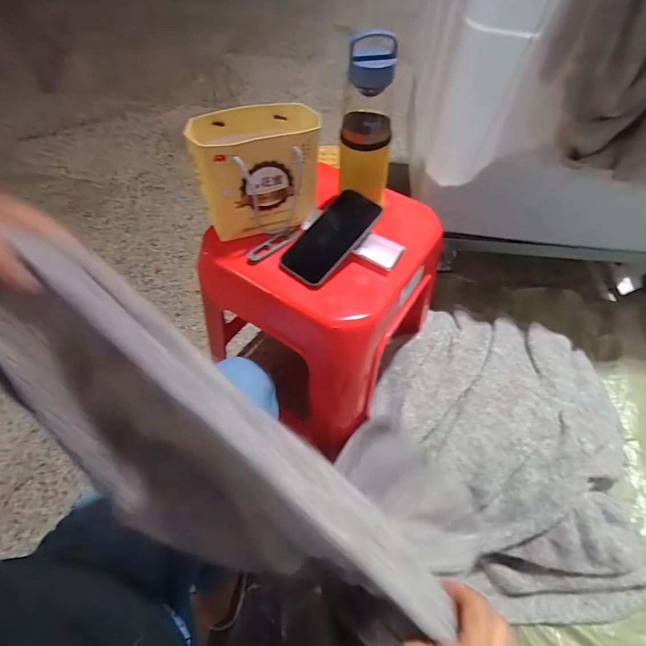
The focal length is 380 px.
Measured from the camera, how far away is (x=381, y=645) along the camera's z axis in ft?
1.392

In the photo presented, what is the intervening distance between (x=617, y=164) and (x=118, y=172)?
4.617 feet

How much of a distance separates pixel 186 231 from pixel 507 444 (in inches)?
42.40

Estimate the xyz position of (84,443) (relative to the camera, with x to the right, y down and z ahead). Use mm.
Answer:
(-185, 93, 294)

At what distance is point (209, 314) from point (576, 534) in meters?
0.726

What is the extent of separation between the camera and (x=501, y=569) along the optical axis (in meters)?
0.682

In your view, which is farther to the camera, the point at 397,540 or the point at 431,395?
the point at 431,395

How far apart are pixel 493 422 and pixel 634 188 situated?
0.631m

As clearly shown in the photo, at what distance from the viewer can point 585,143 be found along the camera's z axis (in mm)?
672

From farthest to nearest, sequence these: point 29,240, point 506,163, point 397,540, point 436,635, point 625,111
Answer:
1. point 506,163
2. point 625,111
3. point 397,540
4. point 436,635
5. point 29,240

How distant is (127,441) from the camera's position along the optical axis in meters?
0.318

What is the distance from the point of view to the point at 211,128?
49.2 cm

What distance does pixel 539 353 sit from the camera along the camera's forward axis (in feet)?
2.485

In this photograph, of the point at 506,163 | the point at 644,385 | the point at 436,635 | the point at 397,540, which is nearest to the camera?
the point at 436,635

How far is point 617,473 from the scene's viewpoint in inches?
27.95

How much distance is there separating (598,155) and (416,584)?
0.761 meters

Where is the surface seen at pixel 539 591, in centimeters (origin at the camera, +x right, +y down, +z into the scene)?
(40.0, 49.6, 70.2)

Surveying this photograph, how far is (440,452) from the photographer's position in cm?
66.0

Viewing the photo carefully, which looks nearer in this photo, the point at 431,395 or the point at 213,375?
the point at 213,375

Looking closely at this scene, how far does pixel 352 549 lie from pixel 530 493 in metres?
0.484

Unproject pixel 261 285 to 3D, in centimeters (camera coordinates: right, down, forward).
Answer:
(-8.5, -5.3, 52.9)

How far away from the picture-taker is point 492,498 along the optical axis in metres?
0.634
